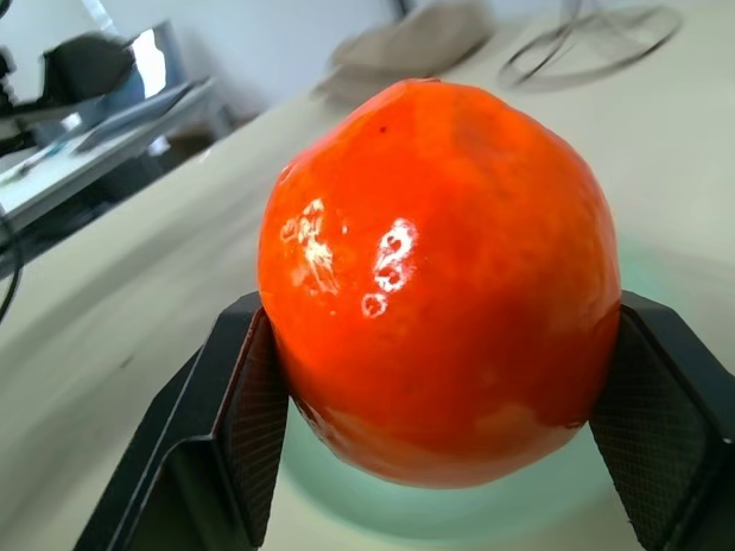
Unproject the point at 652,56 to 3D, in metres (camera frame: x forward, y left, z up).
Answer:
(0.379, -0.231, 0.178)

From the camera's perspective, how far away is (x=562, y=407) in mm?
71

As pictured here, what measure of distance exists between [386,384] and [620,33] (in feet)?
1.602

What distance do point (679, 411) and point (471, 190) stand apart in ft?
0.130

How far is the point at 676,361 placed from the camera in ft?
0.210

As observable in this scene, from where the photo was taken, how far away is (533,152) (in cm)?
6.7

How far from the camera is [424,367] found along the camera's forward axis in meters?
0.063

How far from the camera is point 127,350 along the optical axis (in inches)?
14.29

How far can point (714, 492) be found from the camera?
5.9 centimetres

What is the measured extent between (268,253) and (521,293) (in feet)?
0.125

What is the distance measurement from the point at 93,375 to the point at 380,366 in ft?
1.195

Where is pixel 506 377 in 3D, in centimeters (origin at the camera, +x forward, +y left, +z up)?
(6.4, -1.9, -1.4)

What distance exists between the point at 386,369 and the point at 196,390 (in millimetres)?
26

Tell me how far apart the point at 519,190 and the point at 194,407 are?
52 millimetres

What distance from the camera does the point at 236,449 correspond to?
0.061 metres

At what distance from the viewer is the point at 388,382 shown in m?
0.064

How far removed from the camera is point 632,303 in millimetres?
76

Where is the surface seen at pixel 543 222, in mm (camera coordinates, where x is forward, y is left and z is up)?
(63, -23, 7)
